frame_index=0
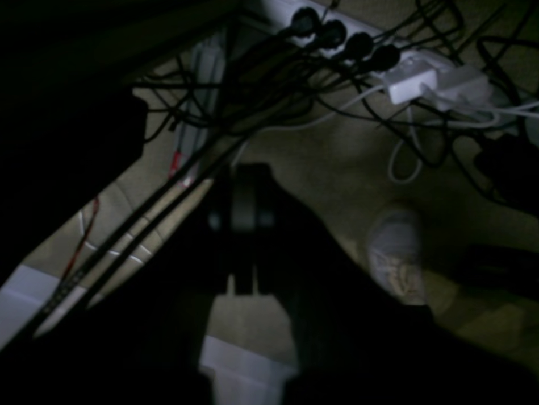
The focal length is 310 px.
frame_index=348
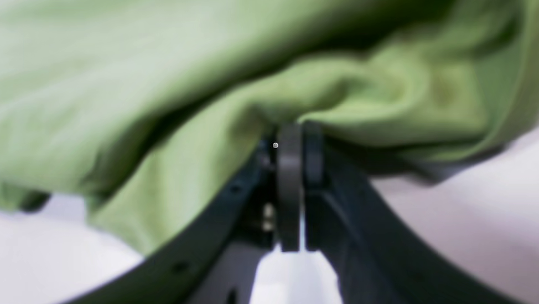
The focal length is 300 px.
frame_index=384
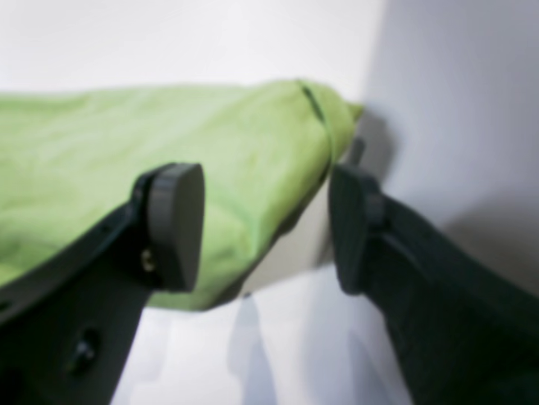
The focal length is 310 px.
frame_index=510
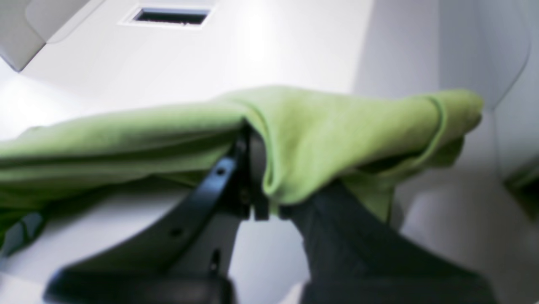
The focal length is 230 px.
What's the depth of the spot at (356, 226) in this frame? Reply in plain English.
Roughly 2.4 inches from the viewpoint.

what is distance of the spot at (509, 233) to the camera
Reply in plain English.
It's 8.8 inches away.

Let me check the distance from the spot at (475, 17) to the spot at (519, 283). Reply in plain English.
My estimate is 16.4 inches.

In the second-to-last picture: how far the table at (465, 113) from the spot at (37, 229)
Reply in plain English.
I get 11.8 inches.

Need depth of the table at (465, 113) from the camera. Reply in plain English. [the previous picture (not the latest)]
It's about 8.8 inches away.

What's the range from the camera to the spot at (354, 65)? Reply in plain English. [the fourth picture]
Depth: 14.5 inches.

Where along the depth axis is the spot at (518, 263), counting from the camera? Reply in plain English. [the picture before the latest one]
About 7.5 inches.

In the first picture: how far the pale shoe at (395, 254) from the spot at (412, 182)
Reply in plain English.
About 7.3 inches, straight-line.

